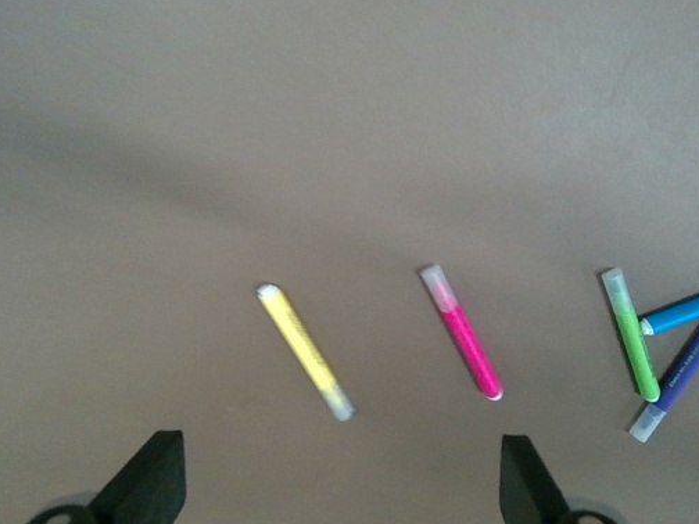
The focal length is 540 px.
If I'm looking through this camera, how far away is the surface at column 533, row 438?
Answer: 47.4 centimeters
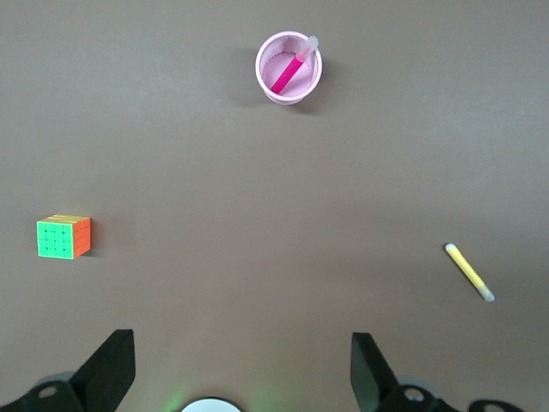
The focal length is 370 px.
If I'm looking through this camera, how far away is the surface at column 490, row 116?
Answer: 60.7 centimeters
